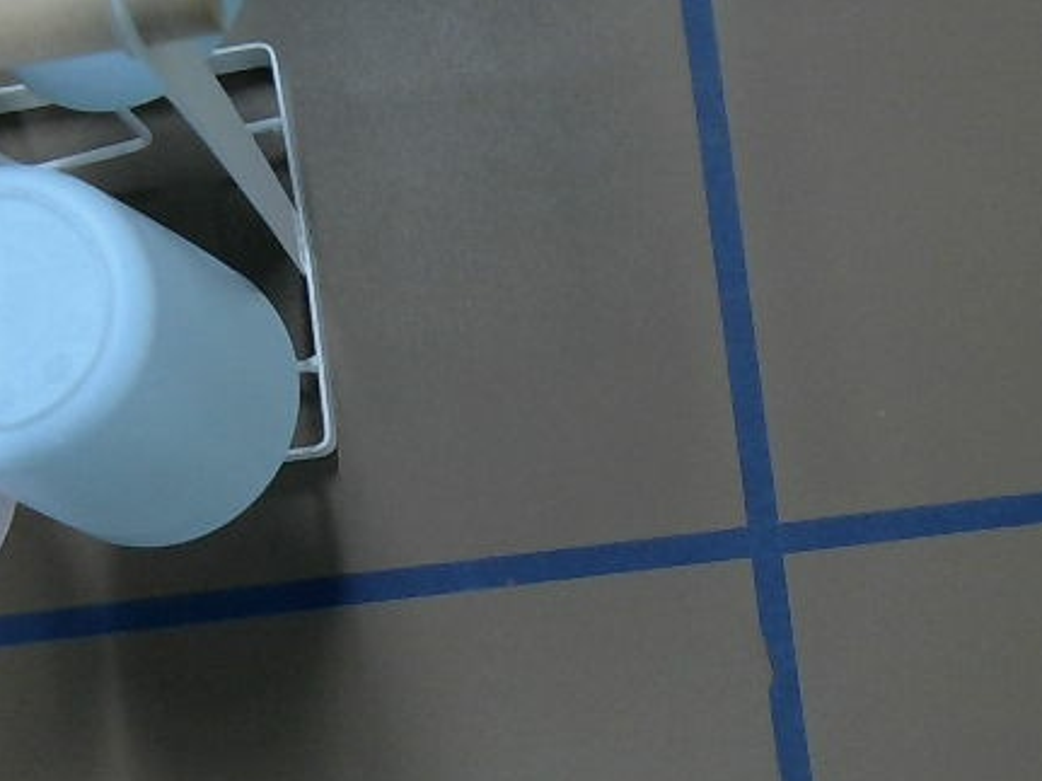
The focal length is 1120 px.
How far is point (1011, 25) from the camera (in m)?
0.359
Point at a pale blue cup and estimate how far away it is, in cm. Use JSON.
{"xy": [49, 342], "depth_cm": 19.8}
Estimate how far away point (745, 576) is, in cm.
35.3
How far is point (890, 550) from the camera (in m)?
0.352
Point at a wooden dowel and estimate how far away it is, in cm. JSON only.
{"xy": [1, 27], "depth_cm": 18.8}
